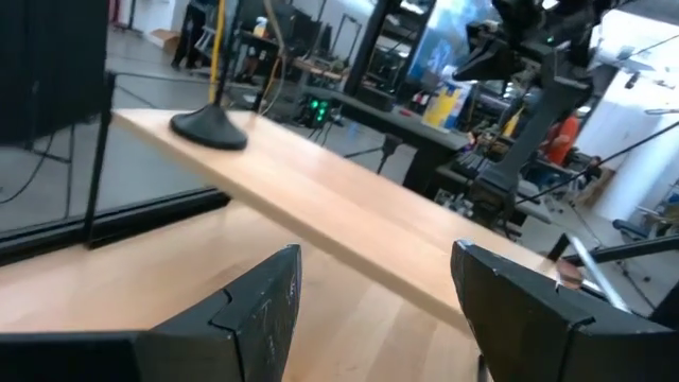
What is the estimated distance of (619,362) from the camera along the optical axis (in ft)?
0.160

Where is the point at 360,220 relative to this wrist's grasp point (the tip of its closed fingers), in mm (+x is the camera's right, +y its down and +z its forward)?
(4, 1, 161)

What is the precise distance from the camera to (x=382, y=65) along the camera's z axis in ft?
3.932

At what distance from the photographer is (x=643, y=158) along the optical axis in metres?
3.585

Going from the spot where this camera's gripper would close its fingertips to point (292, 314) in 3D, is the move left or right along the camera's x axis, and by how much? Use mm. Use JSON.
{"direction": "left", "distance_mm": 24}

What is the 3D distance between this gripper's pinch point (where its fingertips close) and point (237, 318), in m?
0.056

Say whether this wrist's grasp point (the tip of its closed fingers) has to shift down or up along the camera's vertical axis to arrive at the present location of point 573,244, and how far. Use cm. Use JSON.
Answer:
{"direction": "down", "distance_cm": 2.8}

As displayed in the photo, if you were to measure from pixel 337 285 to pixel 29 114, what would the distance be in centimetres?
244.0

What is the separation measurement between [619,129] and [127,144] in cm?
482.8

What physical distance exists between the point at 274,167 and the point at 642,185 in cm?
460.3

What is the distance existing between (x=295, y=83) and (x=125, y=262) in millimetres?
4738

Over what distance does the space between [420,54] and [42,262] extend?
3.318 ft

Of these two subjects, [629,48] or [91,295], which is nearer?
[91,295]

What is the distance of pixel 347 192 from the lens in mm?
316

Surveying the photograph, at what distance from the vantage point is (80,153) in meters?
2.138

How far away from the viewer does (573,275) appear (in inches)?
21.14

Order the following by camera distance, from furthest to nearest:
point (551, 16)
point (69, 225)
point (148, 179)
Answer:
point (148, 179)
point (551, 16)
point (69, 225)

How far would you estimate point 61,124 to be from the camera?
88.08 inches

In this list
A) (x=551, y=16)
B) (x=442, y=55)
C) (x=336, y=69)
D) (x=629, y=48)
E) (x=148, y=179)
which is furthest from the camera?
(x=336, y=69)

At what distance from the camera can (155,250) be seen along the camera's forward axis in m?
0.373

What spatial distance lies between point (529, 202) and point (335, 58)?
184.12 inches

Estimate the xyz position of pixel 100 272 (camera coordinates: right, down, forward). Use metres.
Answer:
(-0.228, 0.073, 0.321)

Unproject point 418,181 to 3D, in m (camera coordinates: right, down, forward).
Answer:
(0.251, -0.041, 1.130)

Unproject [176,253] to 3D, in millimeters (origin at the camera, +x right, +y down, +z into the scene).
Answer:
(-186, 66, 384)

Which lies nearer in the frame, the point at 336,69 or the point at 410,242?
the point at 410,242

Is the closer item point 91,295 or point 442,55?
point 91,295

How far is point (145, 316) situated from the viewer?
0.295 m
